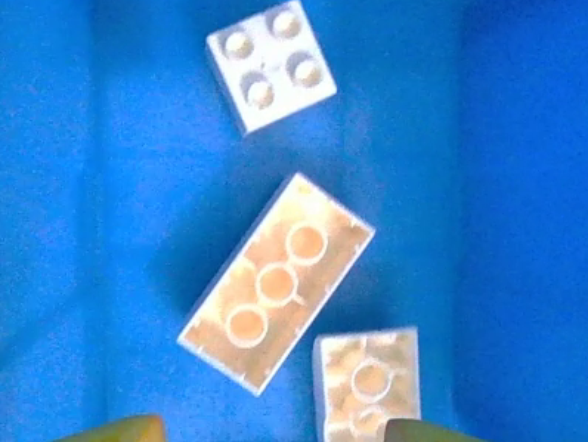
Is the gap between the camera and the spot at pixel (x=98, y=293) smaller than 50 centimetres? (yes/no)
yes
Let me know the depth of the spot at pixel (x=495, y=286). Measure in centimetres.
17.9 centimetres
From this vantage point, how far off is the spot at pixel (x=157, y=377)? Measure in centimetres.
19.6 centimetres
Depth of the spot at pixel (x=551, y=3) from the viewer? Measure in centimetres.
15.7 centimetres
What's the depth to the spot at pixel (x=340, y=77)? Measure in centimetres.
20.2 centimetres
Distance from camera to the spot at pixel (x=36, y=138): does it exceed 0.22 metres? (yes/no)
no
